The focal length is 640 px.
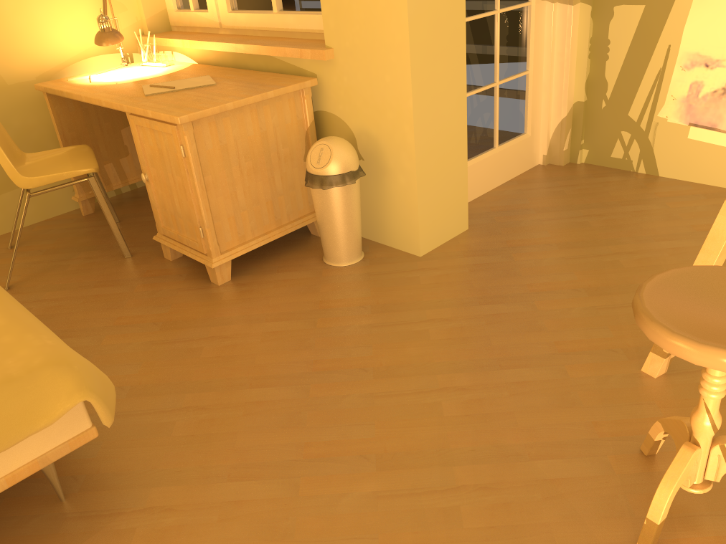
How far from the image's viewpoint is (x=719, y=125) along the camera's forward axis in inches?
61.6

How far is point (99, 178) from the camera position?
10.7 ft

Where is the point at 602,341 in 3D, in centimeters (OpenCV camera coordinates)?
(78, 23, 208)

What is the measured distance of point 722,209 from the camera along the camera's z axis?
1644 mm

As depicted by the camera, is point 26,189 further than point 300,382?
Yes

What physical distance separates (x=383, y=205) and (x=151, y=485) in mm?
1516

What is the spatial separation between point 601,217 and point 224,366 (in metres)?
1.82

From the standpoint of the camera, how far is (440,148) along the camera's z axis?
2614 millimetres

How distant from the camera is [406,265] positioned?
8.76 feet

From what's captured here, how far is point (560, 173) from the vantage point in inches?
135

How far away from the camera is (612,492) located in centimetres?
154

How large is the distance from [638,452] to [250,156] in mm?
1790

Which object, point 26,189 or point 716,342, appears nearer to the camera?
point 716,342

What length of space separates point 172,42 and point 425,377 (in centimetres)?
238

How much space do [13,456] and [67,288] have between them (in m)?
1.40

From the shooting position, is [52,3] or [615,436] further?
[52,3]

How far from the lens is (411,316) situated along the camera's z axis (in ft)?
7.60

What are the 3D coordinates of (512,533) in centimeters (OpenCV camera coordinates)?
(34, 60, 146)

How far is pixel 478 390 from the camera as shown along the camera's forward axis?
1.92m

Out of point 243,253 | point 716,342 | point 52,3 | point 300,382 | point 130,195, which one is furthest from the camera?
point 130,195

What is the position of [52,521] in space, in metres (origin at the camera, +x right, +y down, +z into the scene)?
(-0.79, 0.64, 1.62)

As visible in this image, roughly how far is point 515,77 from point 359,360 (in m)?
1.86

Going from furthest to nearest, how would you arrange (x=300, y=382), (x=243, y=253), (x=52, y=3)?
(x=52, y=3), (x=243, y=253), (x=300, y=382)
